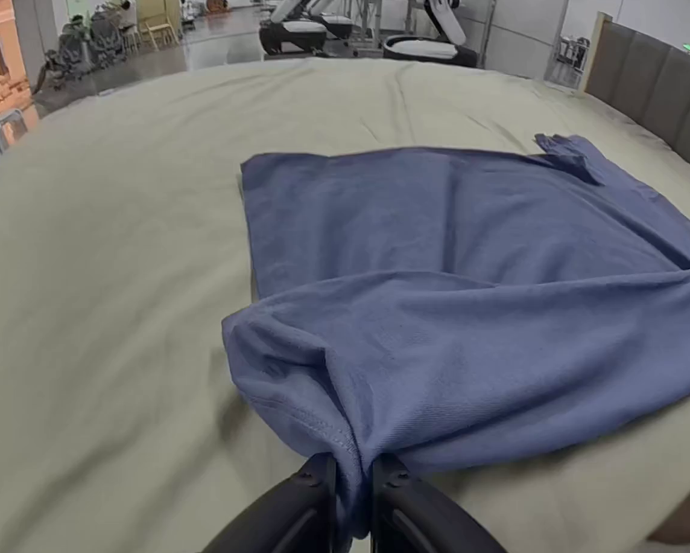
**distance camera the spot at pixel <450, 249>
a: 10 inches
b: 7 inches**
a: 10 inches

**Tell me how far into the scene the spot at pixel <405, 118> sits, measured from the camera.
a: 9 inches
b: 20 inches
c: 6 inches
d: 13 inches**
b: 20 inches

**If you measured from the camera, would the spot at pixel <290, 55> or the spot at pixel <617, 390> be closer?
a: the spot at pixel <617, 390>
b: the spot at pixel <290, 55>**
a: the spot at pixel <617, 390>

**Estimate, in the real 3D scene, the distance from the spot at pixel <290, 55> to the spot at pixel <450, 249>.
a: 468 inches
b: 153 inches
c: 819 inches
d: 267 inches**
b: 153 inches

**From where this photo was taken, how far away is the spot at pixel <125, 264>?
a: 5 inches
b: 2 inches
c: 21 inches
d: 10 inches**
d: 10 inches

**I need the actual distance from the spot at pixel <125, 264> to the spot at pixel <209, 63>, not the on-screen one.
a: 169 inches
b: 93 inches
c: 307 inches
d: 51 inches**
a: 169 inches

